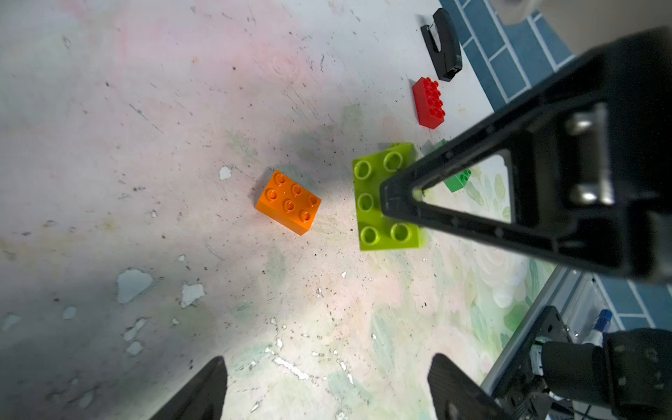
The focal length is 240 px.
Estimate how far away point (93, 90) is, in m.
0.173
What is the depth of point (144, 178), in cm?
17.3
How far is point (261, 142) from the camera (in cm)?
22.1
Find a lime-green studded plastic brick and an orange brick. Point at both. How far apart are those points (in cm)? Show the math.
Lime-green studded plastic brick: at (383, 232), depth ~ 11.4 cm
Orange brick: at (288, 203), depth ~ 19.5 cm
Difference in the image plane ~ 6.3 cm
Depth difference = 19.5 - 11.4 = 8.1 cm
Distance = sqrt(difference in the image plane**2 + depth difference**2) = sqrt(6.3**2 + 8.1**2) = 10.3 cm
